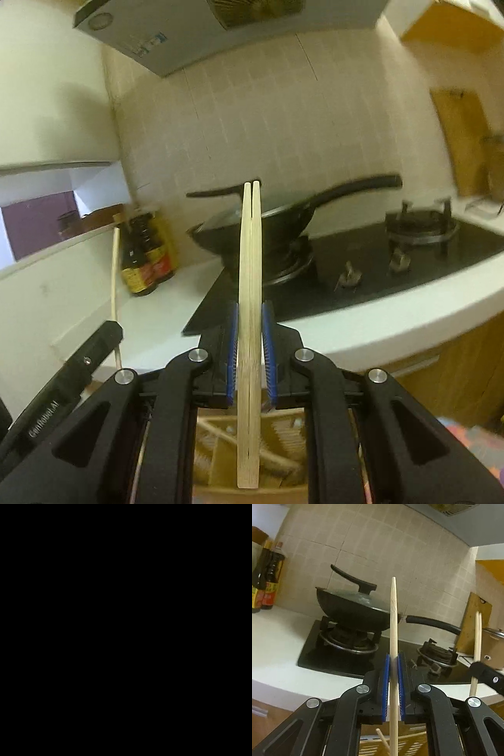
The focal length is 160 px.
I need the actual distance from the wooden slatted tray @ column 415, row 745 to the single wooden chopstick @ column 393, row 628, not the on-screen one. Roughly is fine. 186 millimeters.
From this vantage point, how far off is the black hob @ column 332, row 654? Roughly is fine. 428 millimeters.
In terms of distance from the camera, does the rice cooker @ column 495, row 646 exceed the single wooden chopstick @ column 393, row 628? Reply YES or NO. YES.
camera to the point at column 412, row 709 distance pls
Roughly is fine. 72 millimeters.
If you measured from the camera, how much farther would the lidded wok @ column 355, row 604 be than the wooden slatted tray @ column 415, row 745? Roughly is fine. 221 millimeters.
What's the camera depth reading for the point at column 289, row 690? Roughly is fine. 233 millimeters.
Along the viewing direction, how far away is the point at column 319, row 644? Roughly is fine. 458 millimeters.
